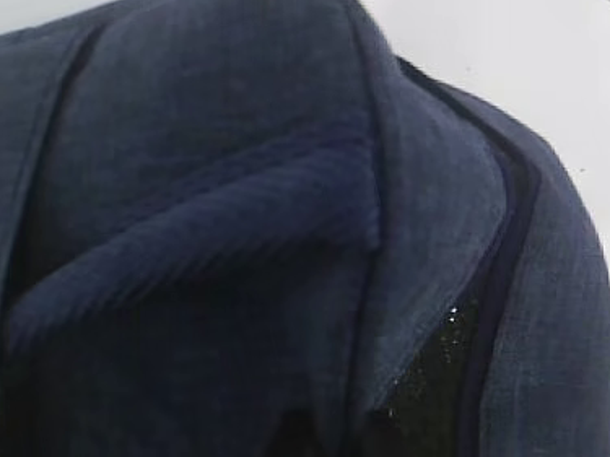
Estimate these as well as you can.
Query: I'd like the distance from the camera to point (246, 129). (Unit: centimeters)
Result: 13.0 cm
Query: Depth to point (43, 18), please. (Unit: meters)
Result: 0.322 m
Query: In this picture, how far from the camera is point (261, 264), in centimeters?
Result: 11.9 cm
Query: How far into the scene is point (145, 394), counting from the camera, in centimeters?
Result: 12.6 cm
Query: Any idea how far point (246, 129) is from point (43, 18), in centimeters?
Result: 22.3 cm
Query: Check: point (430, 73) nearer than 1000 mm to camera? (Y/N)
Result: Y
